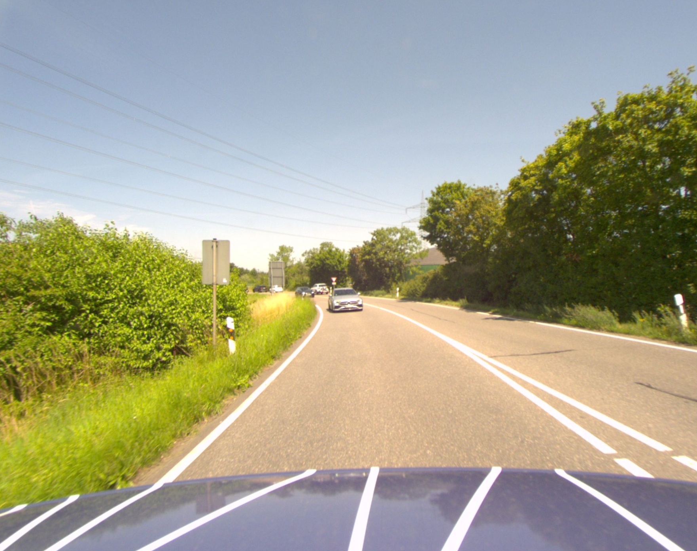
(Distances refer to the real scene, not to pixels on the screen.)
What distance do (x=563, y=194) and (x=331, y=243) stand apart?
2163 inches

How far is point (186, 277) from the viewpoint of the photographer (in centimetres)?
1044

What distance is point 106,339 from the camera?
6.88 meters

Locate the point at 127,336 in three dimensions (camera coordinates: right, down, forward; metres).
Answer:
(-4.33, 1.23, 7.52)

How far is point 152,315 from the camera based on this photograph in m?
8.16

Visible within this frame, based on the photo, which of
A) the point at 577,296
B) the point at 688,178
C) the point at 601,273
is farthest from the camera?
the point at 577,296

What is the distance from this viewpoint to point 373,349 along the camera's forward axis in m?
9.36

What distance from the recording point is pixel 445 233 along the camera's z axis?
25.6 metres

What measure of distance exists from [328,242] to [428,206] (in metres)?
41.8

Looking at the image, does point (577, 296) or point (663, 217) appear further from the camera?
point (577, 296)

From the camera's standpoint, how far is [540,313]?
1268 centimetres

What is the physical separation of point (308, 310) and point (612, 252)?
1490 centimetres

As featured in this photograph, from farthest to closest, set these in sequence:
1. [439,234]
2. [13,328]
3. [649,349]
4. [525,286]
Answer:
[439,234], [525,286], [649,349], [13,328]

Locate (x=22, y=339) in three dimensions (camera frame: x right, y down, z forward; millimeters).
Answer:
(-4837, 964, 5781)

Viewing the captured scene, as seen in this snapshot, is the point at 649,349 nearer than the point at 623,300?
Yes

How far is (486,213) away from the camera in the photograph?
2102 centimetres

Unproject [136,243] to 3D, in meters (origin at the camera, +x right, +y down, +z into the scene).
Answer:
(-5.66, -0.84, 10.30)

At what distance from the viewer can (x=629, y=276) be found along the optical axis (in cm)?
1076

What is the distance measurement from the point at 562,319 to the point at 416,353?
578 cm

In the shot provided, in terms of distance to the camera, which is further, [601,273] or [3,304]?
[601,273]

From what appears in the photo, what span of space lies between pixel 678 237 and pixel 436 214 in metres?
16.0

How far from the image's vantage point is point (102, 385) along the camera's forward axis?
644 centimetres

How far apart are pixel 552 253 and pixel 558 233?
2.95 ft
